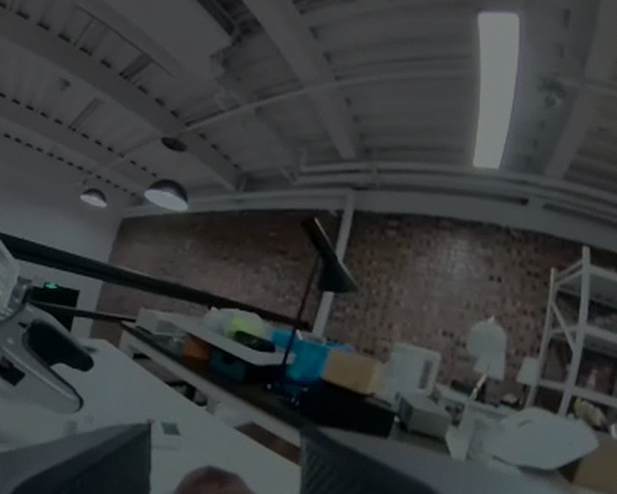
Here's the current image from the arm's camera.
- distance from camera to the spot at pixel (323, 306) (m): 2.7
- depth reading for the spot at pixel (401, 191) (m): 3.0
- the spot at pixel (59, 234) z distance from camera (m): 3.9
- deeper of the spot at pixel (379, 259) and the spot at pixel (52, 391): spot at pixel (379, 259)
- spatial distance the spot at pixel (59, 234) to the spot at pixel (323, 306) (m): 5.5
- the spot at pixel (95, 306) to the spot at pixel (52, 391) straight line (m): 6.9
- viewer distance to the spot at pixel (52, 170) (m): 3.7
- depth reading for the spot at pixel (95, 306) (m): 4.8
